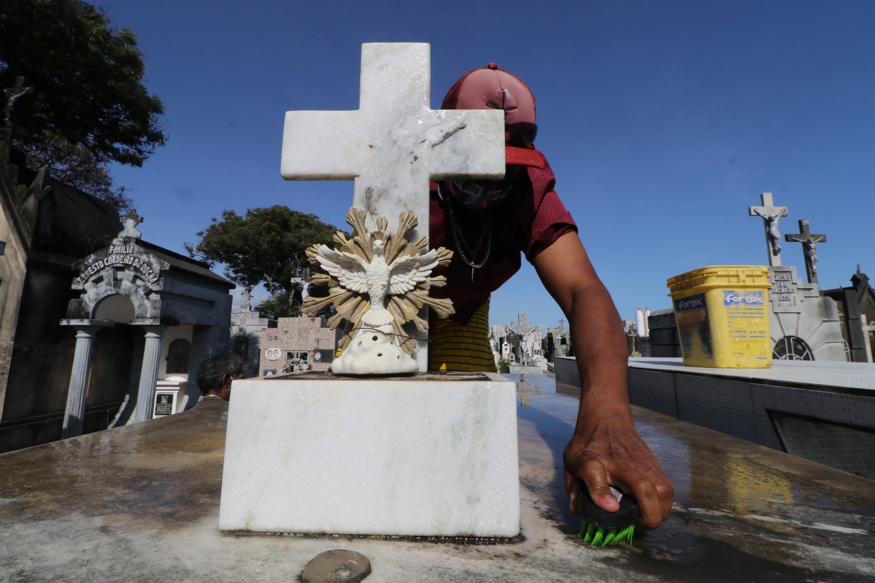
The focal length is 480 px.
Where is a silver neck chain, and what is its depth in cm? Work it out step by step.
Pixel: (467, 247)
Opposite edges: (450, 200), (481, 267)
Size in the image = sqrt((481 - 450)**2 + (267 - 200)**2) = 74 px
Physical size ~ 13.9 cm
Distance = focal length * physical size / size in the image = 480 * 13.9 / 74 = 90.2 cm
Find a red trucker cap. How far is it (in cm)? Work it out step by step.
Pixel: (506, 99)
Opposite edges: (468, 72), (546, 164)
Size in the image = sqrt((546 - 468)**2 + (164 - 72)**2) = 121 px
Physical size ~ 20.1 cm
Distance = focal length * physical size / size in the image = 480 * 20.1 / 121 = 79.7 cm
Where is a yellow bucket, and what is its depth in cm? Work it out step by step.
Pixel: (723, 315)
Opposite edges: (703, 268), (743, 367)
Size in the image = sqrt((743 - 703)**2 + (367 - 268)**2) = 107 px
Physical size ~ 33.7 cm
Distance = focal length * physical size / size in the image = 480 * 33.7 / 107 = 151.2 cm
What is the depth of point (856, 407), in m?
0.829
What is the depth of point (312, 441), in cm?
56.0
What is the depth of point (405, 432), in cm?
55.6
